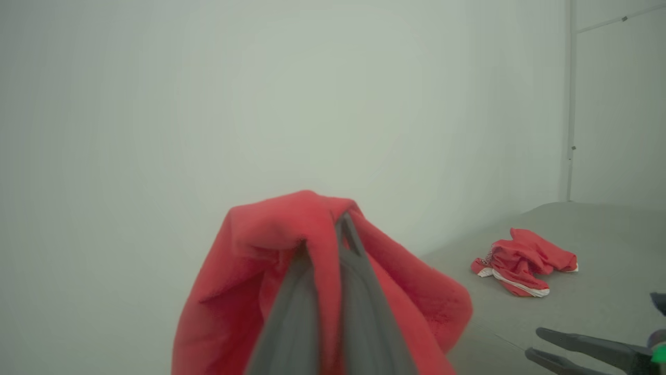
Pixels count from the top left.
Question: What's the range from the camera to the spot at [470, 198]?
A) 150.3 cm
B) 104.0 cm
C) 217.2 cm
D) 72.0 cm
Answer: B)

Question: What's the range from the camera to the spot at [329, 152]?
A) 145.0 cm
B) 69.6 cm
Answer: B)

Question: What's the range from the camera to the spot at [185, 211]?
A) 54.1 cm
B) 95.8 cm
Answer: A)

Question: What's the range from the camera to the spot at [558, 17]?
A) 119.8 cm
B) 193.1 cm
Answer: A)

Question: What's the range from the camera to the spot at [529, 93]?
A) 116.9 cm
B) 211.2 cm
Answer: A)

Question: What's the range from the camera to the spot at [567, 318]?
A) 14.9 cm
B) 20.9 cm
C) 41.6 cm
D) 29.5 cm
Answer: C)

